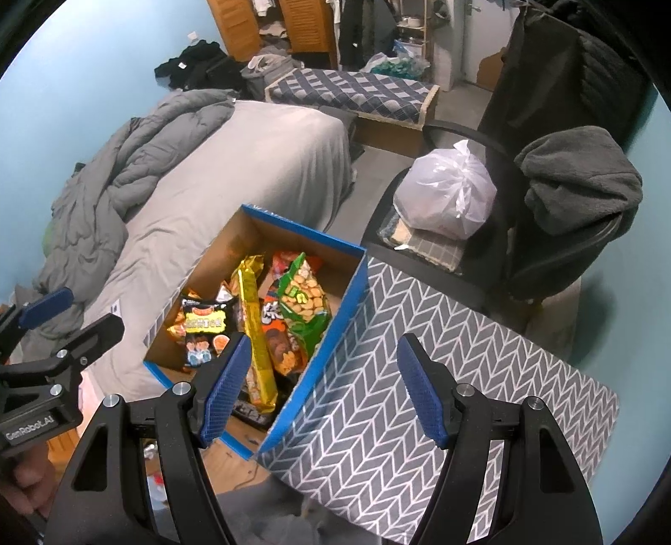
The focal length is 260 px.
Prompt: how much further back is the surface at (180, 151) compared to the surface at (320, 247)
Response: Approx. 67.4 cm.

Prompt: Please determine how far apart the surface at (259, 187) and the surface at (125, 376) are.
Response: Approx. 88.3 cm.

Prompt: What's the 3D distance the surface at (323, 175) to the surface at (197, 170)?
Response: Approx. 60.2 cm.

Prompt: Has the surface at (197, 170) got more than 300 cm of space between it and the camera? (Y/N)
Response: N.

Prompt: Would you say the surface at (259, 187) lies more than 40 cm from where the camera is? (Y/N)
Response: Y.

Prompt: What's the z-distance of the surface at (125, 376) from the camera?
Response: Approx. 64.8 cm.

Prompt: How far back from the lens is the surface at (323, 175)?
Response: Approx. 113.5 cm.

